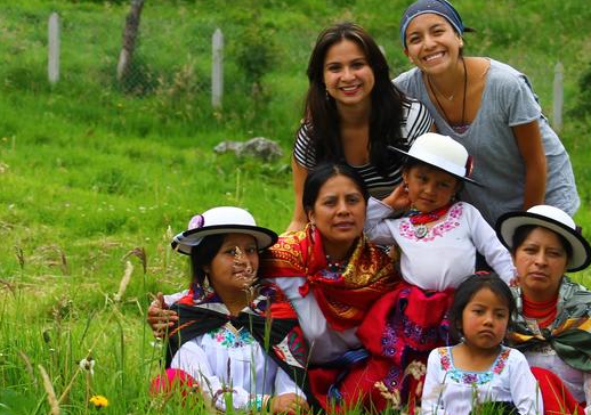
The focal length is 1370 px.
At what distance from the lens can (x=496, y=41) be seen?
1934 cm

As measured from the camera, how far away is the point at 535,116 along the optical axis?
499cm

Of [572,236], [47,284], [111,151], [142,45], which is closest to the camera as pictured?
[572,236]

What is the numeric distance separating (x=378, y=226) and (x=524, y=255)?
1.74 feet

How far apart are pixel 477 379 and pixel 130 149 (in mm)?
8144

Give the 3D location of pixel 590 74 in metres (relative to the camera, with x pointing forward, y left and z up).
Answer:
(13.56, -2.91, 1.31)

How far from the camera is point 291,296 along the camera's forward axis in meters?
4.92

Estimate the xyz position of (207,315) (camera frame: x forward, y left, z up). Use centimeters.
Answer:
(478, 31, -38)

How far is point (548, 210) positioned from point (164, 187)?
6.40 metres

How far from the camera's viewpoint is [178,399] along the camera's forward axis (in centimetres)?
377

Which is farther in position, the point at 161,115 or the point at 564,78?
the point at 564,78

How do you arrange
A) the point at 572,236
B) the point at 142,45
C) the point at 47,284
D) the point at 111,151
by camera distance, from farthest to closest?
the point at 142,45
the point at 111,151
the point at 47,284
the point at 572,236

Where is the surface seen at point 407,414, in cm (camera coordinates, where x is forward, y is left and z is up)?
(411, -33, -62)

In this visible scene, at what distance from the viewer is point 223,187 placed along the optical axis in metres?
11.0

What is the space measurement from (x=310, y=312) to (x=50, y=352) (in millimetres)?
1326

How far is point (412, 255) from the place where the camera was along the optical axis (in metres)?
4.82

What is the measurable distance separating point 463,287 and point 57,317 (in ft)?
4.79

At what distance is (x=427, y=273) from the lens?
480 cm

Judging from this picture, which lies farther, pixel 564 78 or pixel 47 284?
pixel 564 78

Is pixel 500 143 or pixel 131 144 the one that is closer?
pixel 500 143

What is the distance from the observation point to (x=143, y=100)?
14.1 meters

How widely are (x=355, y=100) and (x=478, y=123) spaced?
1.57 feet

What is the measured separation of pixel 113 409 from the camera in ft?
12.3
